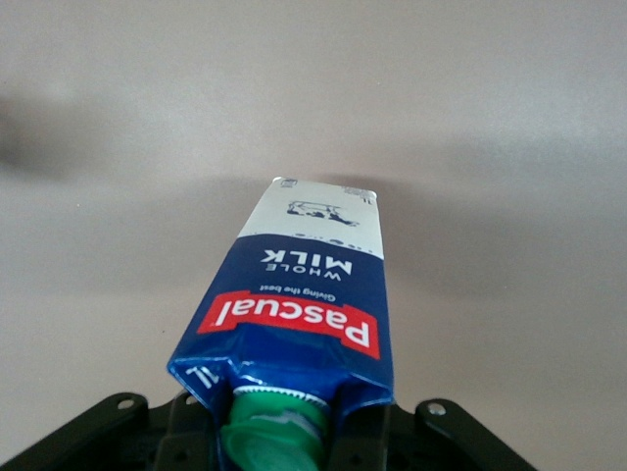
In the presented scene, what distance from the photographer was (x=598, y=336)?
0.406 m

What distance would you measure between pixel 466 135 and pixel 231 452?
1.139 ft

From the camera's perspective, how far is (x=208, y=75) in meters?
0.350

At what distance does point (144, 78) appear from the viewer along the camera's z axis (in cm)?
35.2

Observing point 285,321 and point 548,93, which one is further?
point 548,93

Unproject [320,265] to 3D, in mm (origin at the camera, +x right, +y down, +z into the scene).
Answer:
(2, 10, 145)

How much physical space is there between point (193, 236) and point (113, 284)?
0.348ft

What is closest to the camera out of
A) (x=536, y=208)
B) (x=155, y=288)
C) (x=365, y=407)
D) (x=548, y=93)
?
(x=365, y=407)

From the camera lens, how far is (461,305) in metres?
0.400

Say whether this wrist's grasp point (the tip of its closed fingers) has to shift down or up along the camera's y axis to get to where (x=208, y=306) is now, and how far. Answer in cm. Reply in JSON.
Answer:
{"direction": "up", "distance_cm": 4.0}

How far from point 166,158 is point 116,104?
0.067 meters

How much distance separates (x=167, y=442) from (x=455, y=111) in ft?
1.157

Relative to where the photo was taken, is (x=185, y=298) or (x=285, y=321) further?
(x=185, y=298)

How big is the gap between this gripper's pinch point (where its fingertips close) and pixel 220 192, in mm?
254

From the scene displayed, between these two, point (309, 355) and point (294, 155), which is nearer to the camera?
point (309, 355)

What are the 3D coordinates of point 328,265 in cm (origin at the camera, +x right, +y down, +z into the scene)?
(0.5, 1.0, 14.6)

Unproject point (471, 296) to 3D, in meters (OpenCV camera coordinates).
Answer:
(0.163, 0.060, 0.398)

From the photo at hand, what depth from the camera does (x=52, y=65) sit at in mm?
351

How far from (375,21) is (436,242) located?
0.704ft

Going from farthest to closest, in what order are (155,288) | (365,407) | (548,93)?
(155,288)
(548,93)
(365,407)

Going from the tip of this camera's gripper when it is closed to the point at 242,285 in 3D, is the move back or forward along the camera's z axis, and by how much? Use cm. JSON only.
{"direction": "back", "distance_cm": 3.3}

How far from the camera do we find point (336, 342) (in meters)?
0.108

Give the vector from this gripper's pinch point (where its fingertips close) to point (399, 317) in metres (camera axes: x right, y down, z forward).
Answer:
(0.099, 0.021, 0.241)

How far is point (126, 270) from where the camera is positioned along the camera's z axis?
40.1 centimetres

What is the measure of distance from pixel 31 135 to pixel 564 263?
548 millimetres

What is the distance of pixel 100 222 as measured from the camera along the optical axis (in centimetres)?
38.8

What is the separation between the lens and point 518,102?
34.9cm
